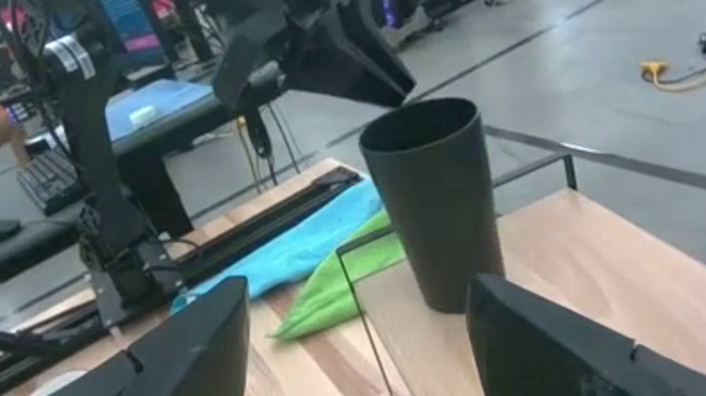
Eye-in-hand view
How far past the fingertips, in the pointing direction, is the tall black cup? ~235 millimeters
side-to-side offset of the tall black cup from fingertips right 78 millimeters
